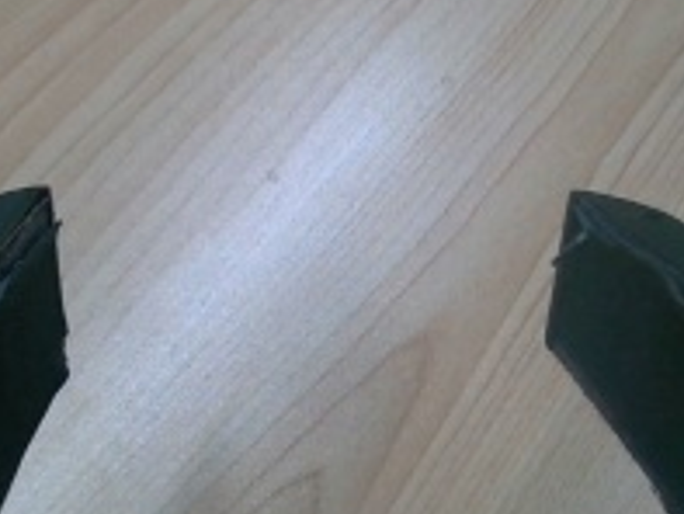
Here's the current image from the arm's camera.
Please tell me the depth of the spot at column 88, row 289 as seen from the camera. Use cm. Round it. Reply in plain English.
=> Looks like 17 cm.
In this picture, how far from the camera is the spot at column 241, row 26 (cm)? Round it. Reply in plain English.
=> About 21 cm.
quick q: the spot at column 241, row 366 farther from cam than the spot at column 619, row 220? Write 1 for yes and 0 for no.
=> 1
Q: distance between the spot at column 515, row 477 and the spot at column 619, row 220 (cm)? Round it. Reply in plain English.
=> 8 cm or so.
How much greater is the camera distance to the spot at column 119, row 74 than to the spot at column 515, row 477 (cm)? Round it. Reply in plain English.
=> Estimated 3 cm.
Tell me how far it is between the spot at column 119, row 74 and the spot at column 241, row 26. Use cm. Round it. Reply in plain English.
=> Estimated: 4 cm.
